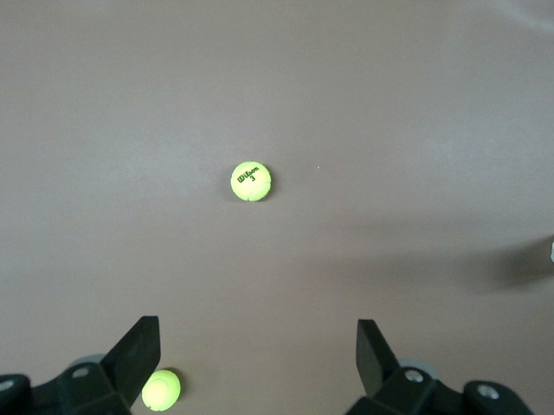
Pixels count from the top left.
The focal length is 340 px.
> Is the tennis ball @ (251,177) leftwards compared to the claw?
yep
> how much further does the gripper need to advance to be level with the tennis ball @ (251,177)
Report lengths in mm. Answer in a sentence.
The forward offset of the tennis ball @ (251,177) from the gripper's fingertips along the gripper's pointing direction is 402 mm.
